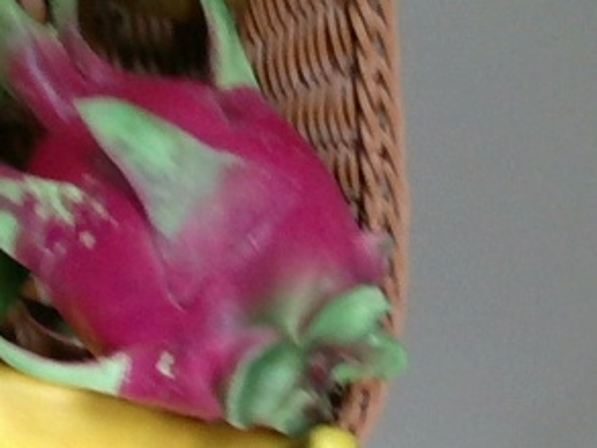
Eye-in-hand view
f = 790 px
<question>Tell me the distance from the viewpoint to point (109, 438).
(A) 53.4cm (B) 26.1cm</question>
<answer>(B) 26.1cm</answer>
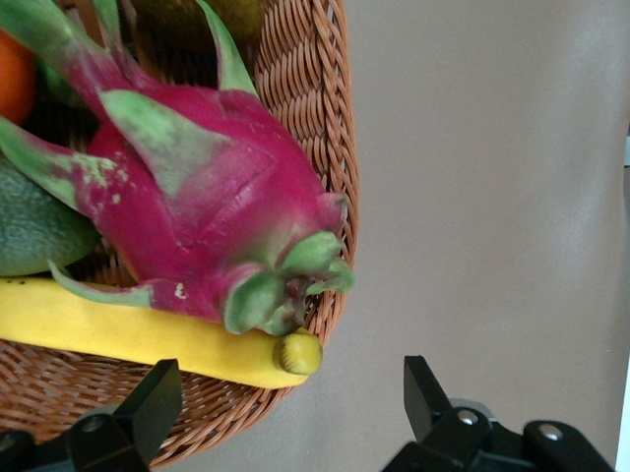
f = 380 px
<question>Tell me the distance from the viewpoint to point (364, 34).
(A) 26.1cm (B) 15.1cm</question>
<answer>(A) 26.1cm</answer>
